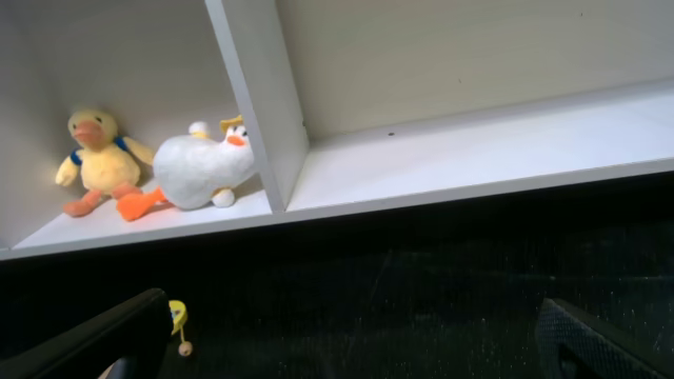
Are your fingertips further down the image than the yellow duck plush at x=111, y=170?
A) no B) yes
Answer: B
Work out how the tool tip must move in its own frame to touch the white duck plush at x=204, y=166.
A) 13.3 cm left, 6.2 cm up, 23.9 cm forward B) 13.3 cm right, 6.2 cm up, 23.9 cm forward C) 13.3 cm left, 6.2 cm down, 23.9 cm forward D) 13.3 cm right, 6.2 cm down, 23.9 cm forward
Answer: C
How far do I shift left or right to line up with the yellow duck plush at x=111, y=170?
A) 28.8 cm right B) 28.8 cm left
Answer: B
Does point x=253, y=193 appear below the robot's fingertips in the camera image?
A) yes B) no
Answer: B
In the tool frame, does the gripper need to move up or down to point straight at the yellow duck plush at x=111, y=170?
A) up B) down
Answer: B
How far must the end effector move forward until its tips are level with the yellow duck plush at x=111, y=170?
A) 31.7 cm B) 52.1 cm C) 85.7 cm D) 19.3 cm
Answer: A
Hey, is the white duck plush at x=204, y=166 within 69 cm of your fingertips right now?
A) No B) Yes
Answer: B
